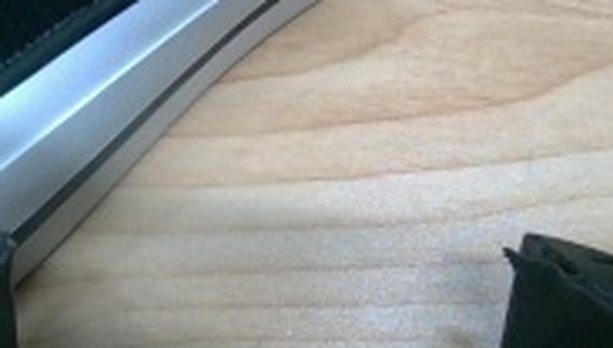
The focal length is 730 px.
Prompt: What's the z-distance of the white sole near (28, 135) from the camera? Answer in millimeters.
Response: 95 mm

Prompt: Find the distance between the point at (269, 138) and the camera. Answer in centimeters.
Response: 13.0 cm

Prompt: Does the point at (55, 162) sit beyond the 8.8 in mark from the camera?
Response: No

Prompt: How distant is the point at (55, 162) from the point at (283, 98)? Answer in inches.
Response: 1.9 in

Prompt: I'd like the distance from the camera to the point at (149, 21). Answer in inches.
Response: 4.2 in

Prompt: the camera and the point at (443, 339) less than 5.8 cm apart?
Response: No

